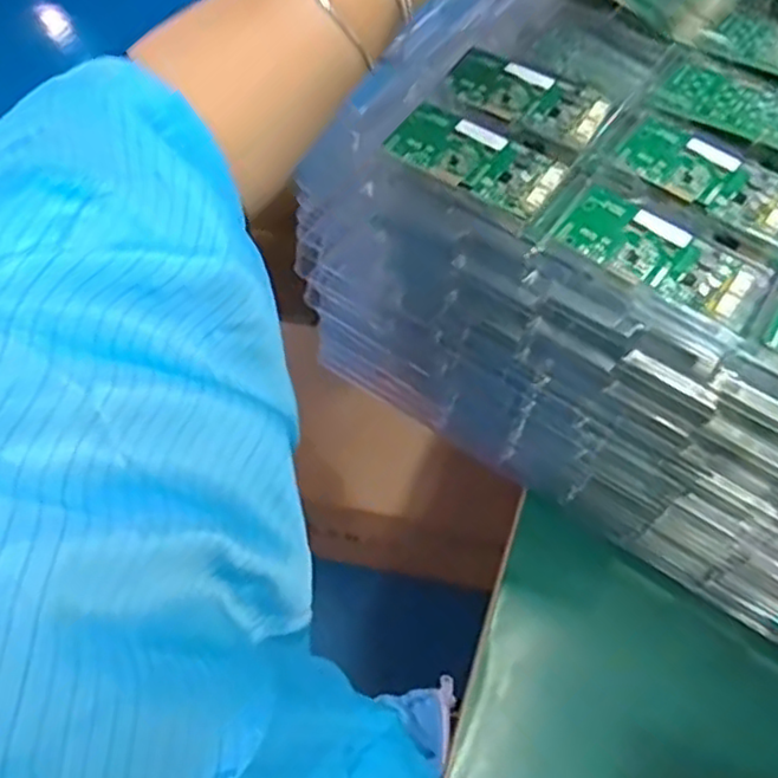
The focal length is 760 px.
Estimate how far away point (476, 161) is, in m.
0.411
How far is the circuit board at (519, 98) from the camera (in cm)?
44.4
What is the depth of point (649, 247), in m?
0.384
